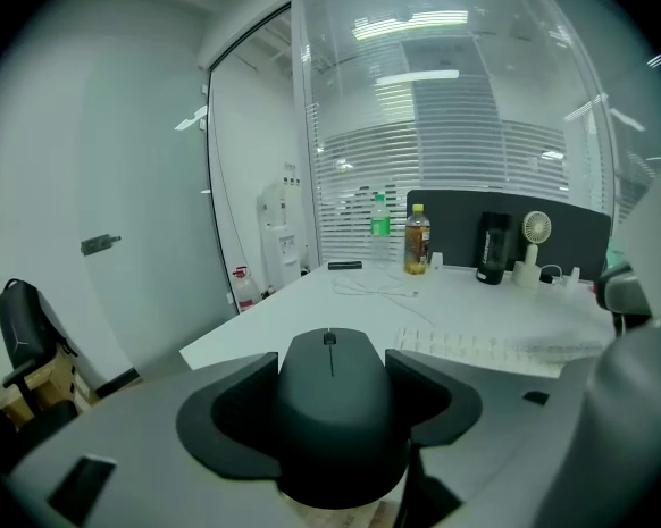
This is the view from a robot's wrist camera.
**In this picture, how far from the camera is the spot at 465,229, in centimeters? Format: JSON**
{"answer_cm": 44.0}

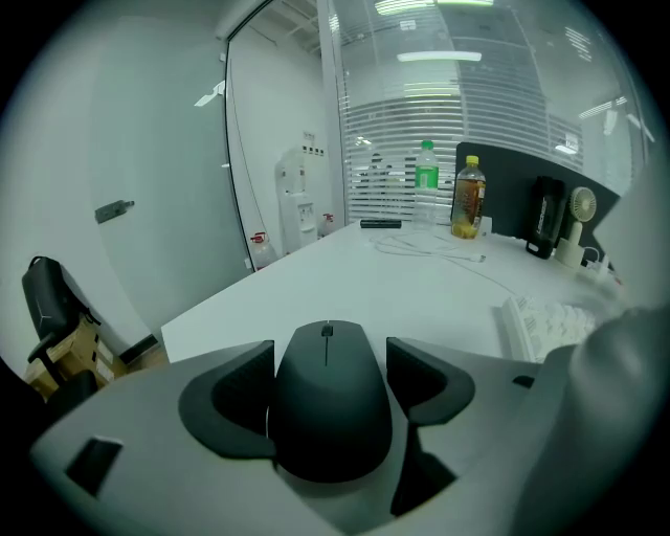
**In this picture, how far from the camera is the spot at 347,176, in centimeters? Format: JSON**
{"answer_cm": 54.3}

